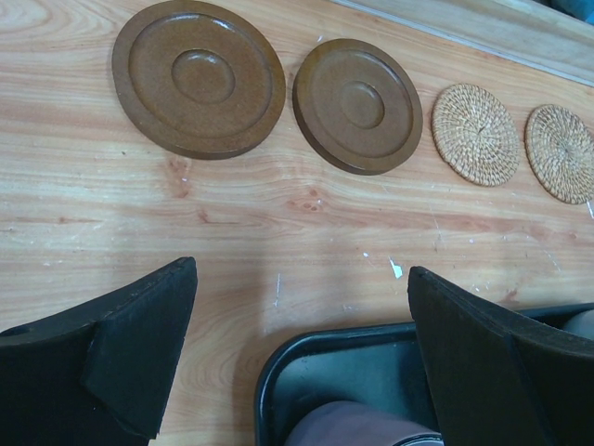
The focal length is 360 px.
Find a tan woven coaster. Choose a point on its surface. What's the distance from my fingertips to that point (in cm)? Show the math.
Where the fingertips would meet: pixel (300, 271), depth ≈ 14.9 cm
Tan woven coaster: pixel (475, 135), depth ≈ 32.0 cm
Ahead = object depth - fingertip depth = 32.0 - 14.9 = 17.1 cm
Right of the fingertips ≈ 15.4 cm
Down from the fingertips ≈ -9.9 cm
Total distance = √(ahead² + right² + down²) = √(17.1² + 15.4² + (-9.9)²) = 25.1 cm
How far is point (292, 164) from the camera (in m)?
0.255
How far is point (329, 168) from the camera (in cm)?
26.5
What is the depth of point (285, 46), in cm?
27.2
